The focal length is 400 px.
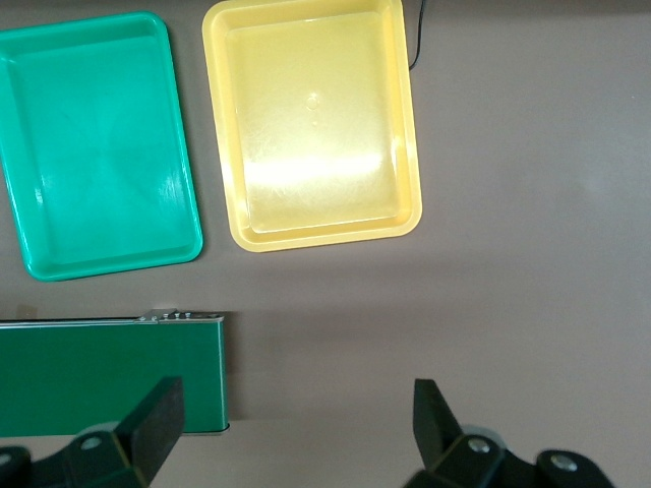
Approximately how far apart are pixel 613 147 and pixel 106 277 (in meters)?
0.75

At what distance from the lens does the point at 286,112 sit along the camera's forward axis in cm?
54.7

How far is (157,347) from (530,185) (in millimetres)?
559

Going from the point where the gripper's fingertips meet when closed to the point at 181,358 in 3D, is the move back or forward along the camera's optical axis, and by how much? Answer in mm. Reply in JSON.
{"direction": "forward", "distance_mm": 351}

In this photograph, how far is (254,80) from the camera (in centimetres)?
54.2

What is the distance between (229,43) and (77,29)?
0.653 feet

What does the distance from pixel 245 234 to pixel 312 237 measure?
0.09 metres

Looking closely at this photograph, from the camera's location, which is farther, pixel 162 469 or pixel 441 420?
pixel 162 469

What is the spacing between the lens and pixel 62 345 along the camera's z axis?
508 mm

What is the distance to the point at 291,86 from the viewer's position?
544 mm

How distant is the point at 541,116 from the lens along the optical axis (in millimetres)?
550

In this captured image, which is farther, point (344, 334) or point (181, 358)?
point (344, 334)

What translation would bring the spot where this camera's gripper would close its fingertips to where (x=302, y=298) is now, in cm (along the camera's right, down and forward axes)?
(-2.6, 1.7, 40.9)

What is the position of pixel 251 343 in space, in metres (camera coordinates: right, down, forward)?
(-0.112, 0.144, 0.579)

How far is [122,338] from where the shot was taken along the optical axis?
50.8 centimetres

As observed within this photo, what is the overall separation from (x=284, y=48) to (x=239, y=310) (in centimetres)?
37.4

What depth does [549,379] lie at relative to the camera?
588 millimetres

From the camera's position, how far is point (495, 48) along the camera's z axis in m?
0.54

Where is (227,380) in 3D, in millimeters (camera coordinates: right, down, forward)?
(-150, 201, 584)

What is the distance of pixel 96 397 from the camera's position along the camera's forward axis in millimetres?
516

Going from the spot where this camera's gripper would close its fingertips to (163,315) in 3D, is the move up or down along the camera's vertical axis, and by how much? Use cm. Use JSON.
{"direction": "down", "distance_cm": 3.3}

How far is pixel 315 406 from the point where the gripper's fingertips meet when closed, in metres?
0.46

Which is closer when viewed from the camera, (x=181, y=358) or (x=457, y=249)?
(x=181, y=358)

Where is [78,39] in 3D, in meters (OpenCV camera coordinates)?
(-0.339, -0.281, 0.529)

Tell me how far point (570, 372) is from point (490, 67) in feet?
1.52

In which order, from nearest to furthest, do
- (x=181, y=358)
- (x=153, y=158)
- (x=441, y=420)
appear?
(x=441, y=420) → (x=181, y=358) → (x=153, y=158)

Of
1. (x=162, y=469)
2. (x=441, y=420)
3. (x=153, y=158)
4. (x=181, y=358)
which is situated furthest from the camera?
(x=162, y=469)
